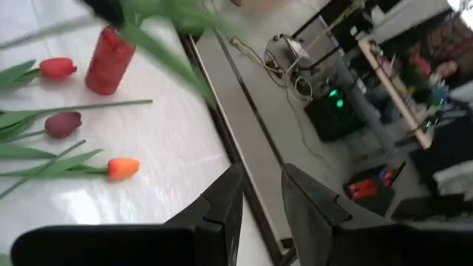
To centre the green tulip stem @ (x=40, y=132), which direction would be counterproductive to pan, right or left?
right

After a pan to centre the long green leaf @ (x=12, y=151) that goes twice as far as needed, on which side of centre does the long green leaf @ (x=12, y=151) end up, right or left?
right

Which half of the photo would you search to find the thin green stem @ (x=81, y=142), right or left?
left

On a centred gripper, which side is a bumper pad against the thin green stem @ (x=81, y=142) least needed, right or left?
right

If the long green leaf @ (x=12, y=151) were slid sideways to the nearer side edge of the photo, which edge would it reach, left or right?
left

